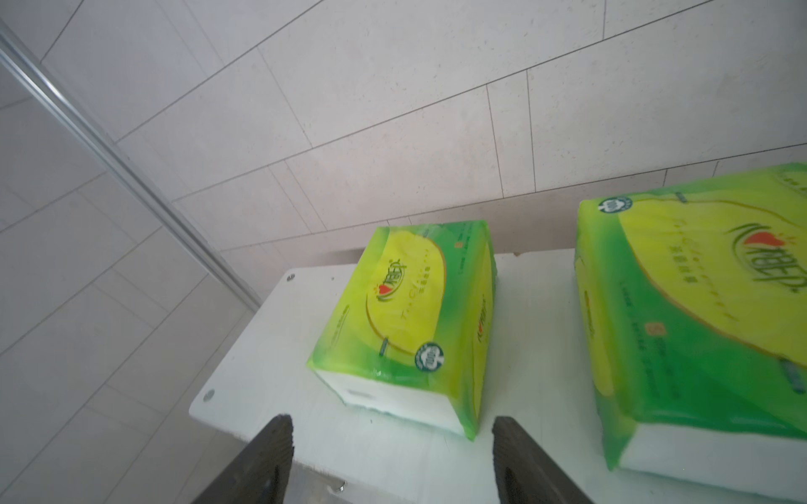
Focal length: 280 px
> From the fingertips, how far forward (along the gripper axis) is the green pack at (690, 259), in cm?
5.2
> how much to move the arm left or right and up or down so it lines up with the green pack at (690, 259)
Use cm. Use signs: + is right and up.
13.2, 3.5
